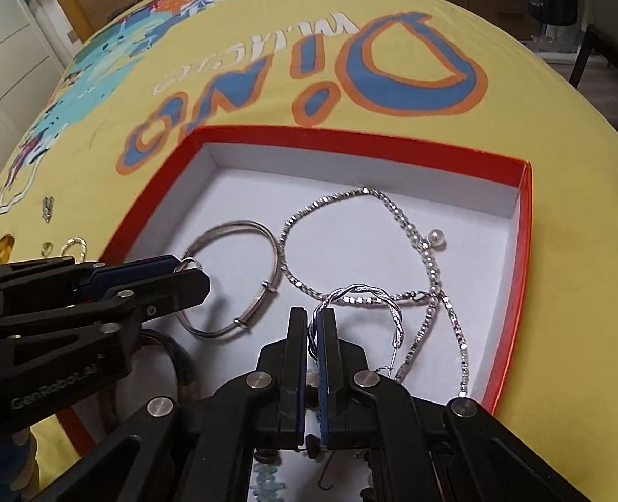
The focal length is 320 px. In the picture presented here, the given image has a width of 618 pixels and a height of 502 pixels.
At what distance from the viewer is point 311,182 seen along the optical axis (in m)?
0.185

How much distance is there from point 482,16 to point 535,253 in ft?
5.174

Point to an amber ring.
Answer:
[2,249]

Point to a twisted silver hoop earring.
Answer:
(362,290)

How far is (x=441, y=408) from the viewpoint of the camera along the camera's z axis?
0.232 ft

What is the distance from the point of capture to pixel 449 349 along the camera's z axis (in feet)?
0.383

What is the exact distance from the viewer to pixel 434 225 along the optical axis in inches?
5.77

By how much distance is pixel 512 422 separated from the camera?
0.092 meters

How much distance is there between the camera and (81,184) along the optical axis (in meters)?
0.286

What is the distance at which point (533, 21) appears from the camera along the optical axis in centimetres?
95.7

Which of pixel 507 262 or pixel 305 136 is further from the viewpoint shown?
pixel 305 136

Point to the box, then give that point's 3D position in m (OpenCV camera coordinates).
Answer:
(525, 244), at (0.078, -0.001, 0.095)

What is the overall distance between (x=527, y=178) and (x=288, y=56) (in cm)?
27.0

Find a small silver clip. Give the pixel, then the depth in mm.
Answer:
(47,208), 297 mm

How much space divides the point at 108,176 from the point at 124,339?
10.07 inches

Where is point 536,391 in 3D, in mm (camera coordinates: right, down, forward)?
(92, 59, 95)

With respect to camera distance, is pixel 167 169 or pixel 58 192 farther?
pixel 58 192

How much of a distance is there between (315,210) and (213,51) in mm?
382

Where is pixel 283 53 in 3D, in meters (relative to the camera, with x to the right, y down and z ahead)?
(-0.028, -0.213, 0.292)

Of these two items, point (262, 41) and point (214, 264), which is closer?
point (214, 264)

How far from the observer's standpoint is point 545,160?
0.149 m
